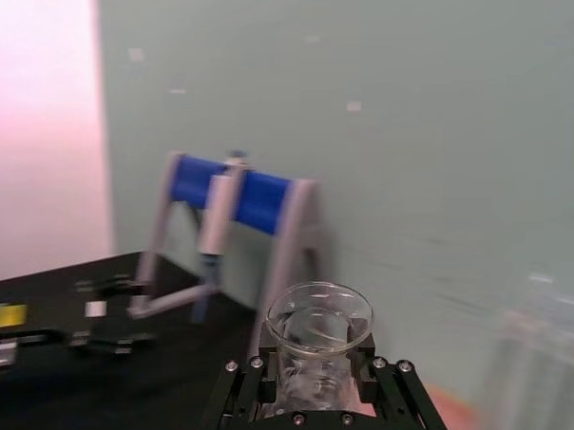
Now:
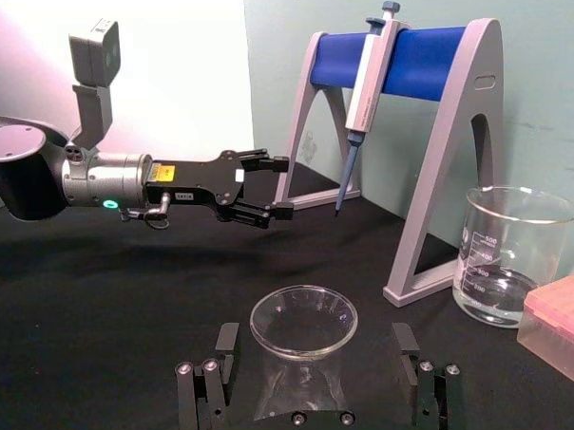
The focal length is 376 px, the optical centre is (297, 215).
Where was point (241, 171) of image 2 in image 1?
[97, 303]
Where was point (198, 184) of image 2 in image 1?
[49, 325]
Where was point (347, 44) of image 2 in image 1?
[201, 169]
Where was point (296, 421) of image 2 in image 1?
on the gripper
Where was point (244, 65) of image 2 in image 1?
[100, 151]
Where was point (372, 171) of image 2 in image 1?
[230, 270]
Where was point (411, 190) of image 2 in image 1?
[266, 290]
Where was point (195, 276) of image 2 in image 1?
[41, 416]
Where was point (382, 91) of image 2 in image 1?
[235, 219]
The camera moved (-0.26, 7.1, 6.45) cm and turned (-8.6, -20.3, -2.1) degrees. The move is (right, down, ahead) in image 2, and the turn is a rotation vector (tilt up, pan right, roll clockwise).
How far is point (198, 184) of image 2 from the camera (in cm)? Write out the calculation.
Match in image 1: (49, 325)
Lens distortion: small
Without the rotation = (49, 325) rotated by (8.6, 20.3, 2.1) degrees = (211, 249)
Parallax in y = 249 - 184 = 65 px
Pixels from centre = 249 - 215 = 34 px
Depth = (focal length * move down - pixels from centre * move ahead) / parallax = (376 * 7.1 - 34 * 6.45) / 65 = (2669.6 - 219.3) / 65 = 2450.3 / 65 = 37.7 cm
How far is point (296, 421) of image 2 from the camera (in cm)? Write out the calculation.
Match in image 1: it moves with the camera, so can't triangulate
Depth ≈ 10.3 cm
